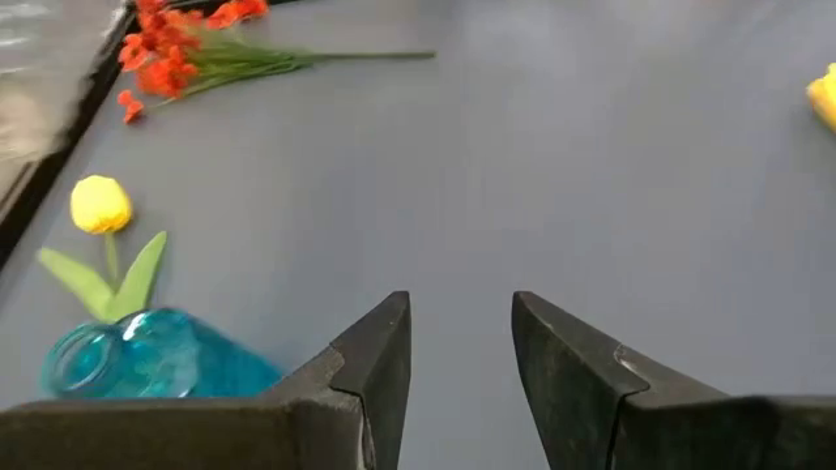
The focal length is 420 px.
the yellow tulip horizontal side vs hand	Left
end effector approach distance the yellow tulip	21.0 cm
